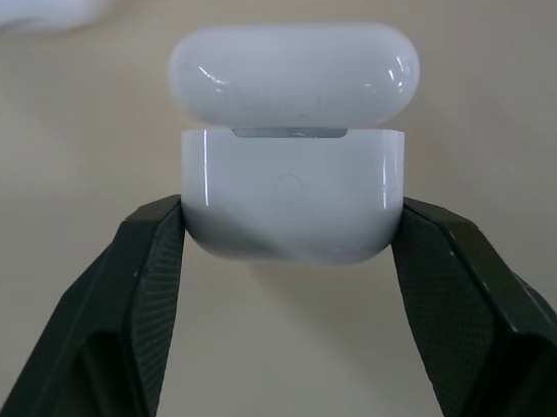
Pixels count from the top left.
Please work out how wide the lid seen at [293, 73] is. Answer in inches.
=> 0.8 inches
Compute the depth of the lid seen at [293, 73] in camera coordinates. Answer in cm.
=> 7.8 centimeters
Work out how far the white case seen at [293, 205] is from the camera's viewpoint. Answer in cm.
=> 8.5 centimeters
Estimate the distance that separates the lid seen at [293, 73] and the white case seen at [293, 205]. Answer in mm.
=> 27 millimeters
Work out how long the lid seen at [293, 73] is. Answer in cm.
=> 5.1 centimeters
